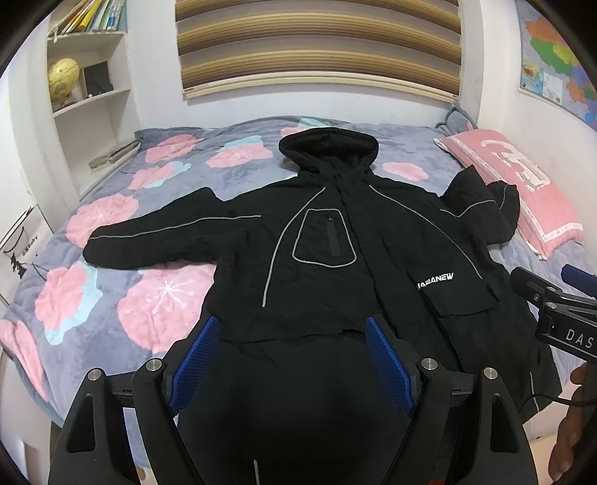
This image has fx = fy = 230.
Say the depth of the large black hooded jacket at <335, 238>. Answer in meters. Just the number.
0.387
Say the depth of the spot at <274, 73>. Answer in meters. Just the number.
0.731
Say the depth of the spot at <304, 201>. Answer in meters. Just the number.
0.471
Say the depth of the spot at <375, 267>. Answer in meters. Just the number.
0.335
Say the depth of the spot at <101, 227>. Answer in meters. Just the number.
0.424
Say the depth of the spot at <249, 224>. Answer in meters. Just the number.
0.395
